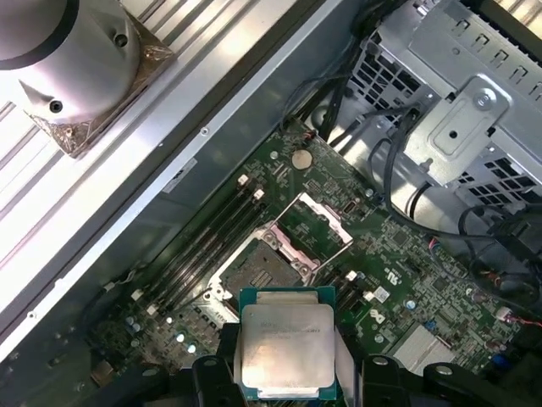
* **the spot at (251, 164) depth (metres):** 0.336
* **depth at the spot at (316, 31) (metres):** 0.197
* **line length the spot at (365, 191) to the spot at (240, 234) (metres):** 0.131
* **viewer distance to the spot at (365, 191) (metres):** 0.332
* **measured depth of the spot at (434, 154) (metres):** 0.251
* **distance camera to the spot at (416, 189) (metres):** 0.345
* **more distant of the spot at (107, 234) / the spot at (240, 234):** spot at (240, 234)
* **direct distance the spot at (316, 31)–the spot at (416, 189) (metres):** 0.211
